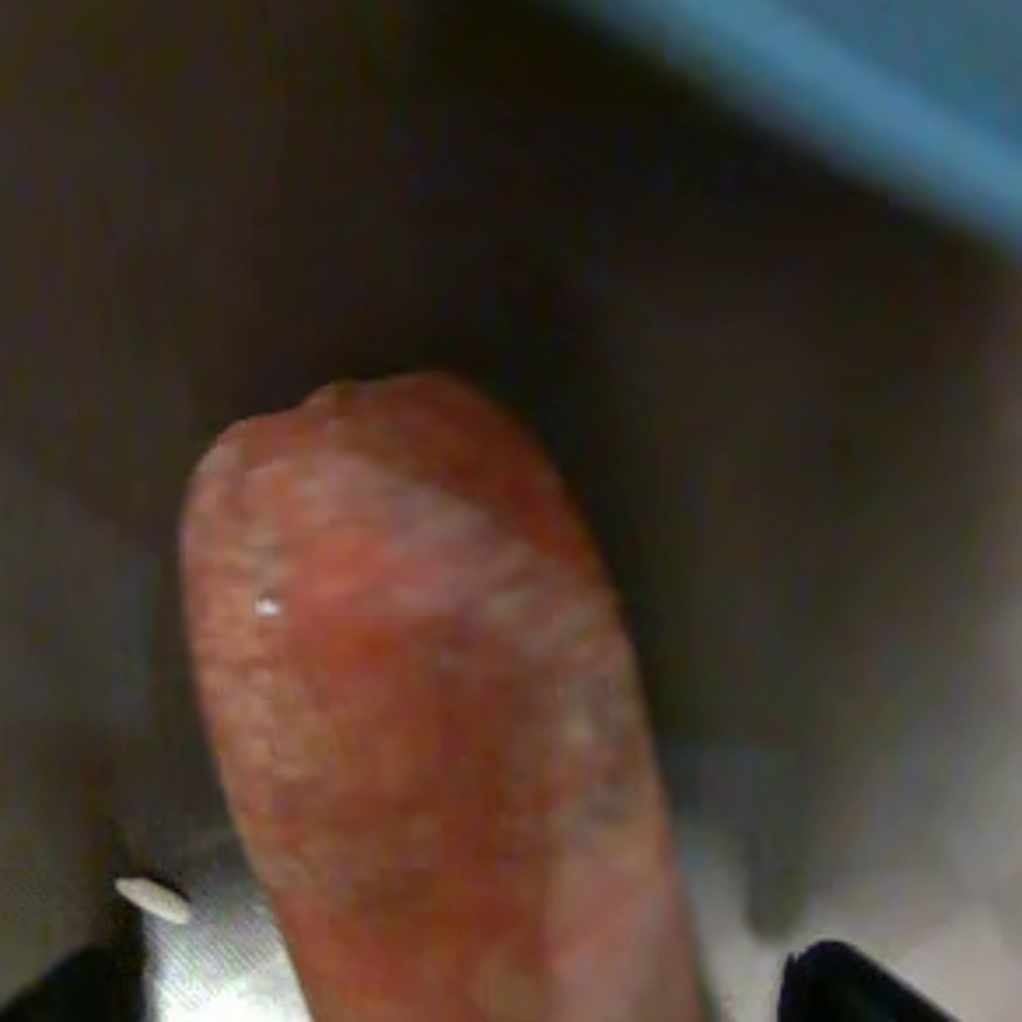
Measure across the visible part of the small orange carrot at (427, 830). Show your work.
Physical size ≈ 2.6 cm
Edges: (255, 868), (658, 780)
Size in the image = √((658 − 255)² + (868 − 780)²) = 412 px
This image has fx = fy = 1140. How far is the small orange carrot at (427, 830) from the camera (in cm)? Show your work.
Depth = focal length × physical size ÷ size in the image = 1140 × 2.6 ÷ 412 = 7.2 cm
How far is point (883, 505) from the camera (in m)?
0.094
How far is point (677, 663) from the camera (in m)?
0.095
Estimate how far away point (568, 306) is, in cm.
8.6
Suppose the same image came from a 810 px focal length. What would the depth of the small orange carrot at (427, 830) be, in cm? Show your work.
Depth = focal length × physical size ÷ size in the image = 810 × 2.6 ÷ 412 = 5.1 cm
